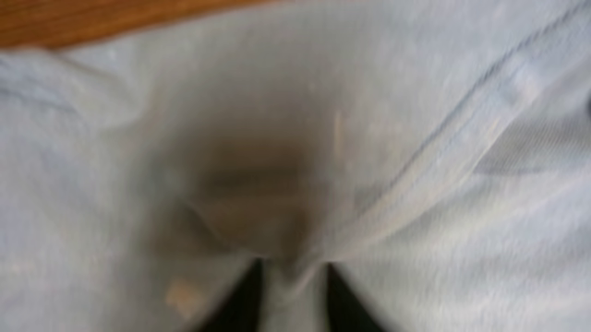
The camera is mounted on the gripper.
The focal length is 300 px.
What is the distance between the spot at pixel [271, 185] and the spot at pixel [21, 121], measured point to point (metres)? Approximately 0.096 metres.
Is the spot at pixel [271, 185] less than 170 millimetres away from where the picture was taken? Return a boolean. True
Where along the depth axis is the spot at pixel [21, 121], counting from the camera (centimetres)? Approximately 11.1 centimetres.
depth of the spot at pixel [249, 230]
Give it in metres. Approximately 0.114 metres.
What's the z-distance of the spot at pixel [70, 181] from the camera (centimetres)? Approximately 11.3 centimetres.
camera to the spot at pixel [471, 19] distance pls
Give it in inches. Approximately 4.2 inches.
